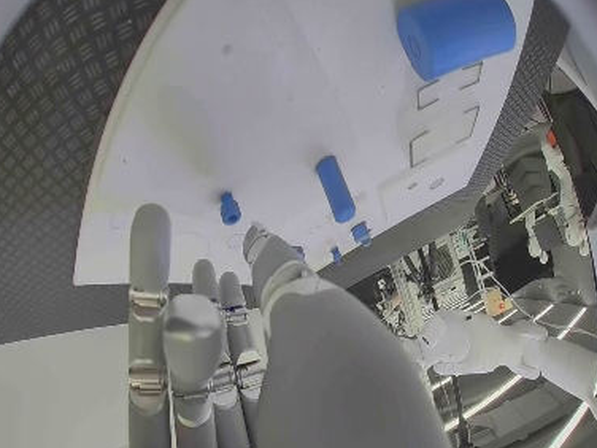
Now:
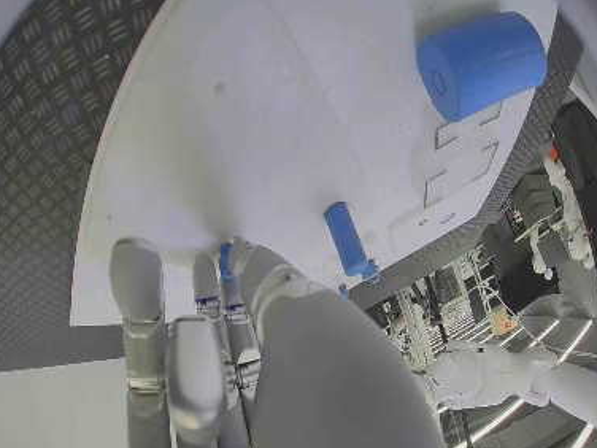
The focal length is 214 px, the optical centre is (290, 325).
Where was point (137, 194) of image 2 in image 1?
[149, 142]
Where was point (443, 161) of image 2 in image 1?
[427, 121]
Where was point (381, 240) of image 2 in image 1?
[372, 201]
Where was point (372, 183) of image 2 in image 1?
[360, 141]
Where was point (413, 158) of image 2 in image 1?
[398, 118]
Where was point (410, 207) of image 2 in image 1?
[399, 169]
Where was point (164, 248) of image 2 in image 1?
[170, 200]
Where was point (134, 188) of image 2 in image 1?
[147, 136]
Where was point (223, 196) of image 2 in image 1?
[224, 147]
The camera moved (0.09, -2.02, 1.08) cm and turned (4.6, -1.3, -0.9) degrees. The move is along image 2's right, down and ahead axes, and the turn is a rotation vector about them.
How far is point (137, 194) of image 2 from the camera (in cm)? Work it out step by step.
Same point in image 1: (149, 142)
Lens distortion: too large to triangulate
Estimated depth ≈ 7.2 cm
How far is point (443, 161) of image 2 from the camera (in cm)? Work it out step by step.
Same point in image 1: (427, 121)
Lens distortion: too large to triangulate
Estimated depth ≈ 12.1 cm
